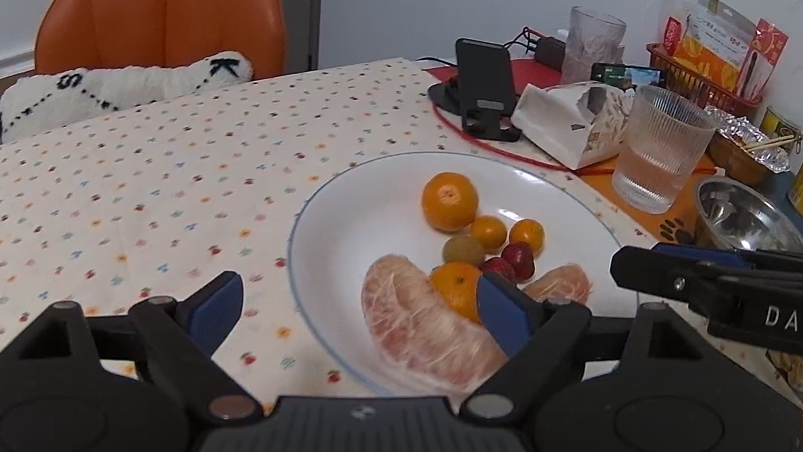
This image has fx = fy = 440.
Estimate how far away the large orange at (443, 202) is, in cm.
28.6
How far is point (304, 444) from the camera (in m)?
0.051
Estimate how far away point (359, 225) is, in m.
0.278
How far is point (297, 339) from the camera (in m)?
0.225
